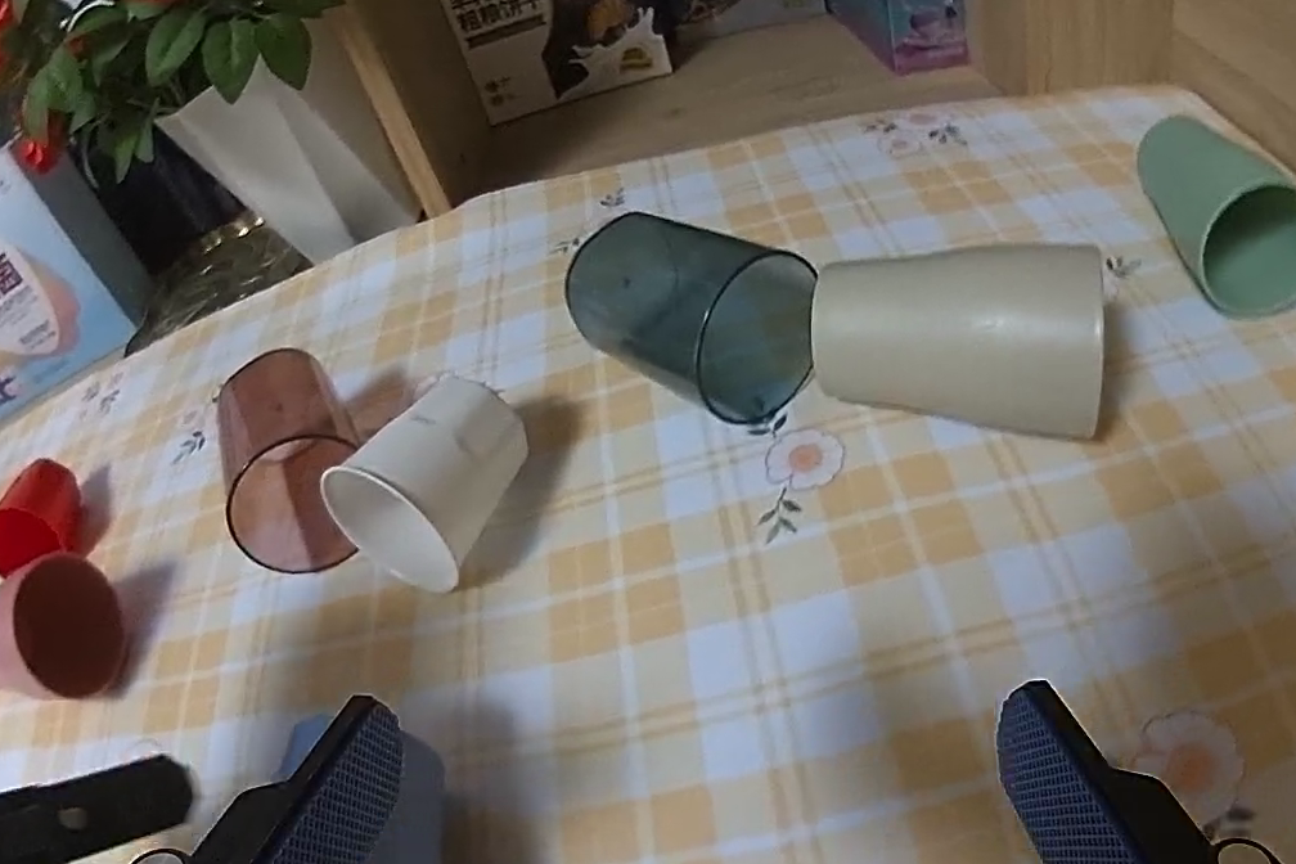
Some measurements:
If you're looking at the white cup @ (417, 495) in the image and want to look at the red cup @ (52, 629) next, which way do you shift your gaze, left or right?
left

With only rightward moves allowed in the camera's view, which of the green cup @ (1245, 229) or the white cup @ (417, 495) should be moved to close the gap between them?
the white cup

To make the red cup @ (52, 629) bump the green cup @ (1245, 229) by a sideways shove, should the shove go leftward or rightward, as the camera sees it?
rightward

